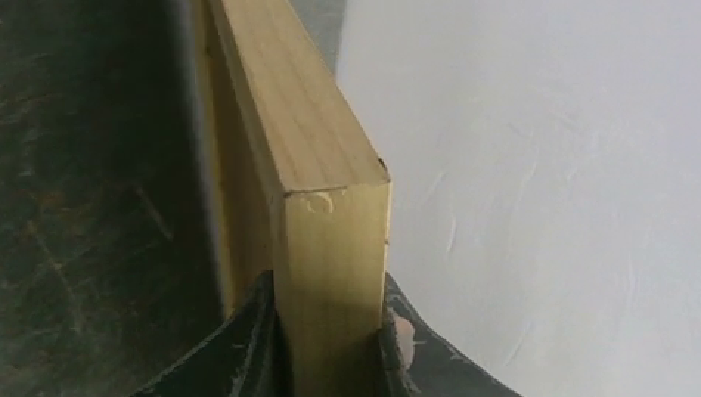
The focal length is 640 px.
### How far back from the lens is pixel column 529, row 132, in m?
Approximately 0.752 metres.

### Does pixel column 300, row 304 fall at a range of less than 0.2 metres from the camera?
Yes.

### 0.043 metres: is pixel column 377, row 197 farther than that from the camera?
Yes.

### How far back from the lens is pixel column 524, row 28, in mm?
Approximately 745 millimetres.

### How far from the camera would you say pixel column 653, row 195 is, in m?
Approximately 0.725 metres.

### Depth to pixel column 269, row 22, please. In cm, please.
Approximately 14.6 centimetres.

